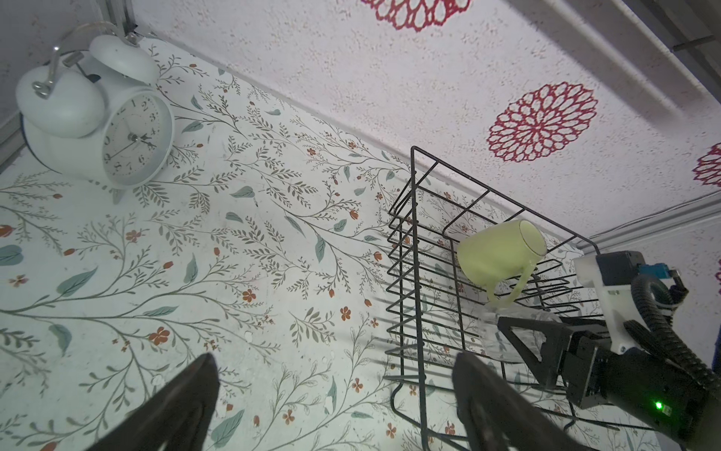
Q: Should the gripper translate right or left in the image frame to increase separation from the lime-green mug?
A: left
Q: Determine whether the white twin-bell alarm clock must be displaced right or left in the image frame to align with the gripper.
A: right
Q: Looking at this shot, is the dish rack seen at column 436, row 304 on the right side of the fingertips? True or false?
A: true
Q: To be at the white twin-bell alarm clock, must the dish rack seen at column 436, row 304 go farther from the camera or closer to it?
A: closer
Q: To end up at the lime-green mug, does the white twin-bell alarm clock have to move farther from the camera or closer to it?
A: farther
